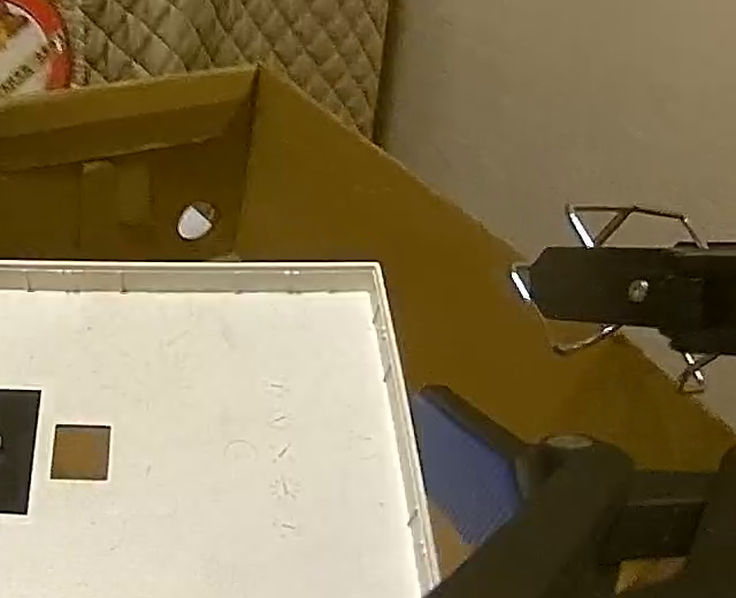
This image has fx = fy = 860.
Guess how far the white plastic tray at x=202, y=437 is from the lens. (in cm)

Roughly 15.3 centimeters.

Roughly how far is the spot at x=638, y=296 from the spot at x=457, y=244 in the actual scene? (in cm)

Roughly 18.9 centimeters.

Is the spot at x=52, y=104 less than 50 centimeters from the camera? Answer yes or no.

Yes.

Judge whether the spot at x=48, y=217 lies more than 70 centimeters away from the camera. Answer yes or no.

No.

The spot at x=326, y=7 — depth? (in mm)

Roughly 851 millimeters.

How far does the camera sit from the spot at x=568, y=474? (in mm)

Roughly 99 millimeters.

